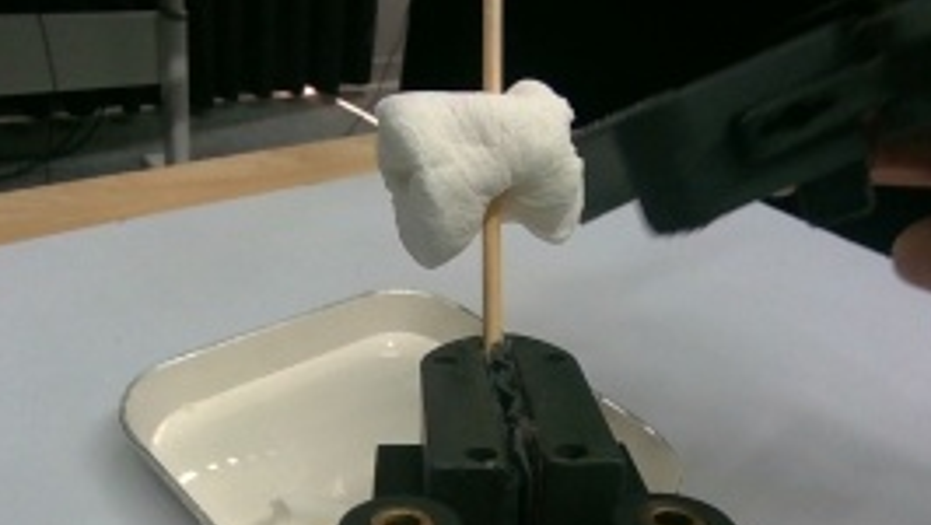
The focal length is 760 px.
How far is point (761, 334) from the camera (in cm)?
38.8
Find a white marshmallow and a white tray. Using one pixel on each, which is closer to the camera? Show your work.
White marshmallow: pixel (474, 145), depth ≈ 8.5 cm
White tray: pixel (257, 421), depth ≈ 27.3 cm
Depths: 8.5 < 27.3
Closer to the camera: white marshmallow
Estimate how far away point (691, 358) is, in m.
0.358
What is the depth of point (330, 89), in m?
2.468
